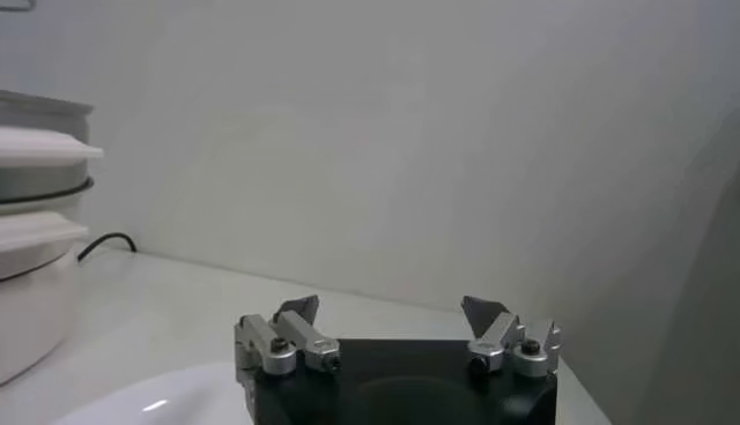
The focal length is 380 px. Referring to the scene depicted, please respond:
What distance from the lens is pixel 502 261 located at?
548 millimetres

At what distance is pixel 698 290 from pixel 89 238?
92.5 cm

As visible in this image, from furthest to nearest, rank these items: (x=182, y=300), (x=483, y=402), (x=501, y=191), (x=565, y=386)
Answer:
(x=501, y=191), (x=182, y=300), (x=565, y=386), (x=483, y=402)

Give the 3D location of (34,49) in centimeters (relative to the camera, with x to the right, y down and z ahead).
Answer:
(-52.4, -25.4, 57.9)

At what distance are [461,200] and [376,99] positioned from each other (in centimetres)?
18.6

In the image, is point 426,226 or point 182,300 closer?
point 182,300

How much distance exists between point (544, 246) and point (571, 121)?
0.175 meters

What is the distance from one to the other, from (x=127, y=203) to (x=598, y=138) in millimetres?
705

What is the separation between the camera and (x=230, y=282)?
55.5 cm

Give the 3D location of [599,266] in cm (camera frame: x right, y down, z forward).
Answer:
(31.9, 7.4, 53.4)

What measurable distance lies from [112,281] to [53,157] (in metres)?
0.302

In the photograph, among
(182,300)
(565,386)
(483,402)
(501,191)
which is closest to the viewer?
(483,402)

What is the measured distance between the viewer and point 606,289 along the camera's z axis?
538 mm

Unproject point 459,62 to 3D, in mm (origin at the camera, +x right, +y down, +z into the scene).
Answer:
(116, -205, 511)

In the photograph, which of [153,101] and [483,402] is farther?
[153,101]

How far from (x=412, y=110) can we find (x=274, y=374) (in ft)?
1.475

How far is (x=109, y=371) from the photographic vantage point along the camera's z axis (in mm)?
330

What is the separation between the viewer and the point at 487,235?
544 millimetres

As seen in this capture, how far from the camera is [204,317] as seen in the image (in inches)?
17.71

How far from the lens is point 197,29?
1.793ft

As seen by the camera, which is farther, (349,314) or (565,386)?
(349,314)

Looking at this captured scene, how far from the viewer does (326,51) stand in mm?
529

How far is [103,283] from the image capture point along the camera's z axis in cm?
48.7
